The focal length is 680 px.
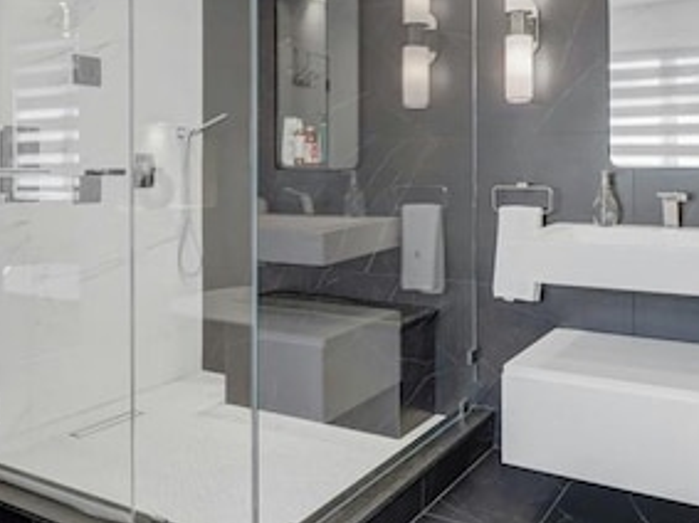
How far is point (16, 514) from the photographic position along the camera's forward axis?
91.8 inches

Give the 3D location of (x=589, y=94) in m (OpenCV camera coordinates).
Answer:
(0.94, -0.65, 2.49)

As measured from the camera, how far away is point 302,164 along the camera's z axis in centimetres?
220

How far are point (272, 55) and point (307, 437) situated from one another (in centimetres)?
121

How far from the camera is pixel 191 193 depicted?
95.1 inches

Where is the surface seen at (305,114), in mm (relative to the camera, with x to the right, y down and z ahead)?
(-131, -482, 2196)

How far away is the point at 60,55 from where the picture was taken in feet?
8.13

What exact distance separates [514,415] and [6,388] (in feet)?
5.86

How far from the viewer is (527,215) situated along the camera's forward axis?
2527 mm

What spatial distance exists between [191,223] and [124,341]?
1.72 feet

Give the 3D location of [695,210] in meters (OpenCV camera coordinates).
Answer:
(1.27, -0.18, 2.31)

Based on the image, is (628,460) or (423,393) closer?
(628,460)

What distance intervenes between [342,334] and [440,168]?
74cm

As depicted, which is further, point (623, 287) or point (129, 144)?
point (129, 144)

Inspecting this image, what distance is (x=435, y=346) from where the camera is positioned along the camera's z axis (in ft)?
8.94

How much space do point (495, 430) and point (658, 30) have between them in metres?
1.73

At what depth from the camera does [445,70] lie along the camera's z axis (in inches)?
101

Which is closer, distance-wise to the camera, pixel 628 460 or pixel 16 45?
pixel 628 460

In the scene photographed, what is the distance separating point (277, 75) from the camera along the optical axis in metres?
2.07

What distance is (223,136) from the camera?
85.2 inches

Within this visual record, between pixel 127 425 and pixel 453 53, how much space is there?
5.85 feet
